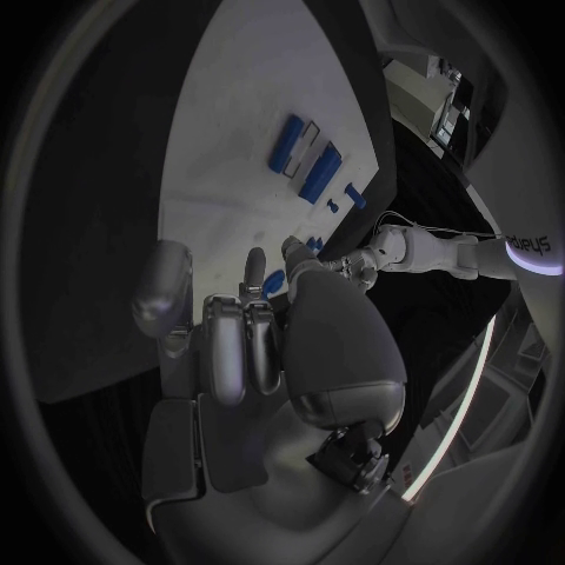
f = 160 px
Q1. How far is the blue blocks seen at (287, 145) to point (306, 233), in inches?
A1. 7.0 inches.

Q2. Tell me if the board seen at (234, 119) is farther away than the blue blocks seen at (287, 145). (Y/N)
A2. N.

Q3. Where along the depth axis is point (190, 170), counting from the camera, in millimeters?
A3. 111 millimeters.

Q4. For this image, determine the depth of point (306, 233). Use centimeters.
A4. 30.5 centimeters.

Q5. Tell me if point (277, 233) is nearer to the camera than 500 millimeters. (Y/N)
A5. Y.

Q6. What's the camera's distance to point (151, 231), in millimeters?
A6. 127 millimeters.

